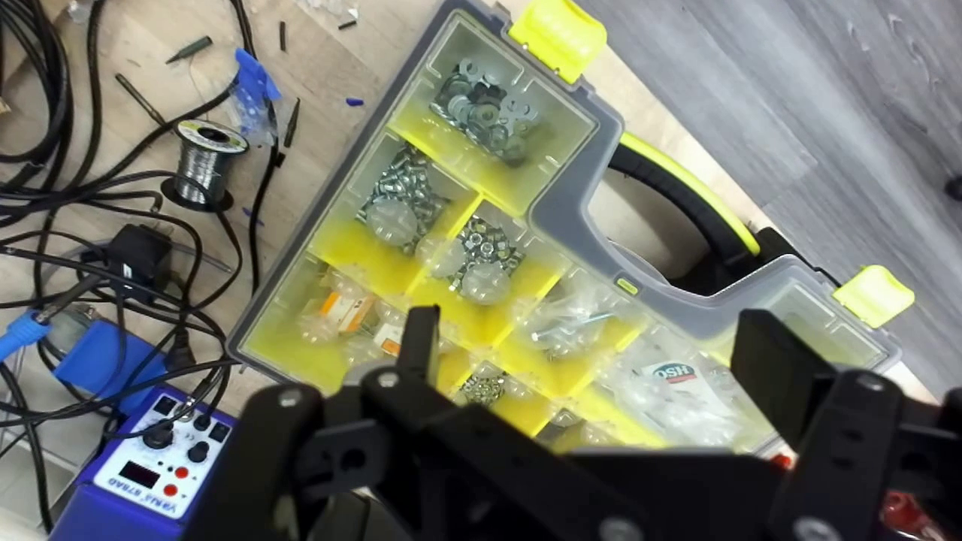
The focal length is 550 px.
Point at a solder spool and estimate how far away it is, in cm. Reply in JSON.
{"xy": [212, 143], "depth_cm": 42.7}
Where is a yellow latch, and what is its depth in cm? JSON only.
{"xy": [873, 295], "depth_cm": 38.9}
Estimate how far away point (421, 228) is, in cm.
47.2
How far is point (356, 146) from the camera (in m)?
0.380
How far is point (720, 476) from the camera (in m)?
0.091
